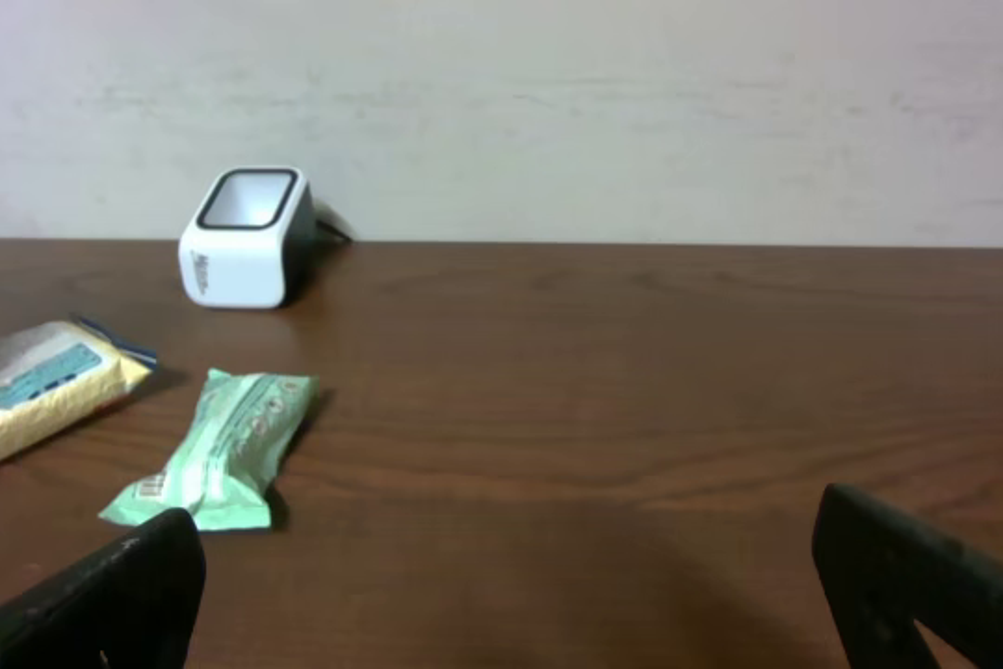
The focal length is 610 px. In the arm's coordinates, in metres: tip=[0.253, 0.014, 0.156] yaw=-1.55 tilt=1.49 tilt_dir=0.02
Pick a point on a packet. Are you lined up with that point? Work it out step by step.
Packet: at (25, 383)
Going straight down, the gripper lands: below the image
Offset right in the image: about -0.279 m
Offset up in the image: about 0.223 m
Image right, in the arm's axes = (cos(yaw), sin(yaw)) = (cos(-1.55), sin(-1.55)) = (0.021, -1.000)
Image up, in the arm's axes = (-sin(yaw), cos(yaw)) = (1.000, 0.021)
Move = offset right * image right + offset up * image up = -0.279 * (0.021, -1.000) + 0.223 * (1.000, 0.021) = (0.217, 0.284) m
New position = tip + move = (0.253, 0.014) + (0.217, 0.284) = (0.470, 0.298) m
Distance to move = sqrt(0.217^2 + 0.284^2) = 0.357 m
Lined up (within 0.02 m)? 0.357 >= 0.02, so no
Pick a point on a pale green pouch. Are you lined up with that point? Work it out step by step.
Pale green pouch: at (220, 472)
Going straight down, the gripper lands: below the image
Offset right in the image: about -0.132 m
Offset up in the image: about 0.149 m
Image right, in the arm's axes = (cos(yaw), sin(yaw)) = (cos(-1.55), sin(-1.55)) = (0.021, -1.000)
Image up, in the arm's axes = (-sin(yaw), cos(yaw)) = (1.000, 0.021)
Move = offset right * image right + offset up * image up = -0.132 * (0.021, -1.000) + 0.149 * (1.000, 0.021) = (0.146, 0.135) m
New position = tip + move = (0.253, 0.014) + (0.146, 0.135) = (0.399, 0.149) m
Distance to move = sqrt(0.146^2 + 0.135^2) = 0.199 m
Lined up (within 0.02 m)? 0.199 >= 0.02, so no
